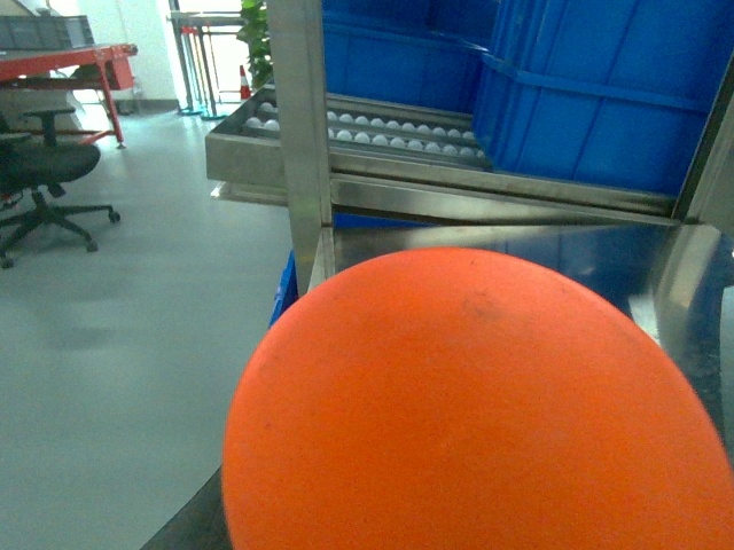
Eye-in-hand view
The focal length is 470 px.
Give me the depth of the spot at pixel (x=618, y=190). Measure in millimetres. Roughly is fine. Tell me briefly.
About 769 millimeters from the camera.
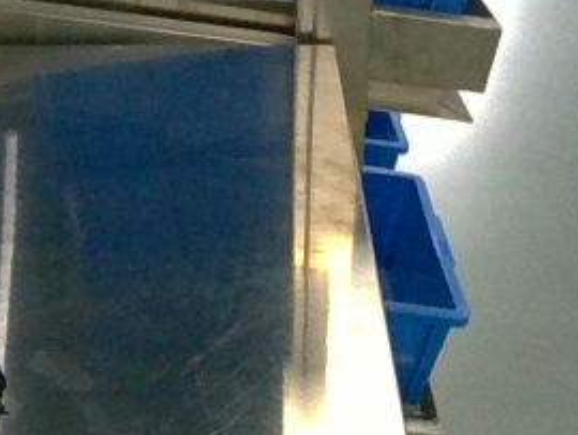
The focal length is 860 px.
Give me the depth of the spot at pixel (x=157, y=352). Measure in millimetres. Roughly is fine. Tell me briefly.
About 416 millimeters from the camera.
